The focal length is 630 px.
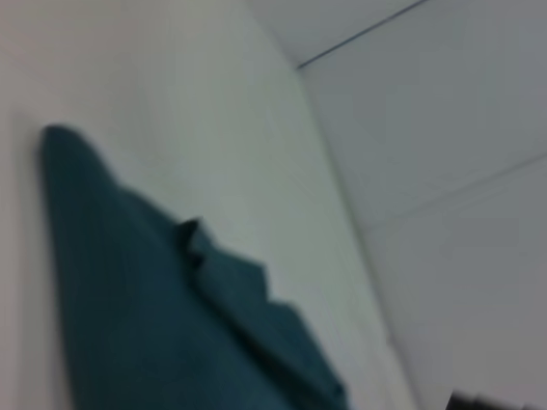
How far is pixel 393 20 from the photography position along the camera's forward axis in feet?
3.89

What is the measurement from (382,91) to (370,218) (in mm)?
245

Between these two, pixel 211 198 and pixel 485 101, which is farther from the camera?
pixel 485 101

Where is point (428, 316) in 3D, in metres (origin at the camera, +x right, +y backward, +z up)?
(0.224, -0.932, -0.161)

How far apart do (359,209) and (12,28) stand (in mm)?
758

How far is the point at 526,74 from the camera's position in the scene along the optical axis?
1.02 meters

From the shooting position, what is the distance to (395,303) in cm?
96.4

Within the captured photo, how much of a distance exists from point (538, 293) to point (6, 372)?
764 millimetres

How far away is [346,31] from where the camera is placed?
1.20 m

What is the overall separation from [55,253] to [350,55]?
0.97m

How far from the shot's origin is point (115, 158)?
420 mm

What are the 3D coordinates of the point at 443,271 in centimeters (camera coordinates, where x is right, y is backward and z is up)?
(25.0, -94.7, -9.8)

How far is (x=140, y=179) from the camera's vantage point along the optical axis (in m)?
0.44

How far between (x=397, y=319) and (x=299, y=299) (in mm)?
363

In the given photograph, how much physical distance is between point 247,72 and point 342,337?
1.217 feet

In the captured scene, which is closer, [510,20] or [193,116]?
[193,116]

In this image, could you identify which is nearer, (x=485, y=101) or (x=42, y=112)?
(x=42, y=112)

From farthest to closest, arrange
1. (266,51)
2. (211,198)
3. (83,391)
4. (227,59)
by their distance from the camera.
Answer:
1. (266,51)
2. (227,59)
3. (211,198)
4. (83,391)

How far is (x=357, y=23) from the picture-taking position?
118.6 centimetres

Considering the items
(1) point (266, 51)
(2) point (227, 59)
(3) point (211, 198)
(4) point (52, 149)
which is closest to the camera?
(4) point (52, 149)

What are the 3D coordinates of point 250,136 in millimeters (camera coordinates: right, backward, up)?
(-26, -729, 79)

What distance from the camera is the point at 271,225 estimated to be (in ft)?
2.14

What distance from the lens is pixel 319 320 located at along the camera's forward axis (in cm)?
66.0
